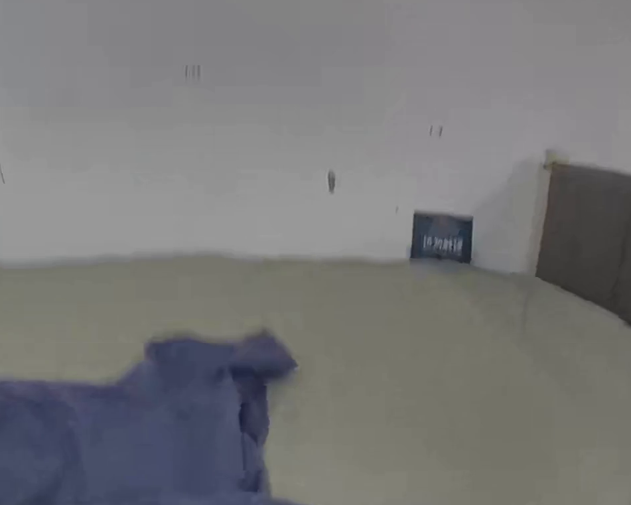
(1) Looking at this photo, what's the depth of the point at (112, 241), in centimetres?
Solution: 94.5 centimetres
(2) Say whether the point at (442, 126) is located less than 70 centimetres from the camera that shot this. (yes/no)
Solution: no
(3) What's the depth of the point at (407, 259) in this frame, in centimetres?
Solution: 102.5 centimetres
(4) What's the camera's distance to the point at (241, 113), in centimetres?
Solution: 91.0 centimetres
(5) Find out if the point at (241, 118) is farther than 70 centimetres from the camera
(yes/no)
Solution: yes
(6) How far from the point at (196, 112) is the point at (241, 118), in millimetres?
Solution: 112 millimetres
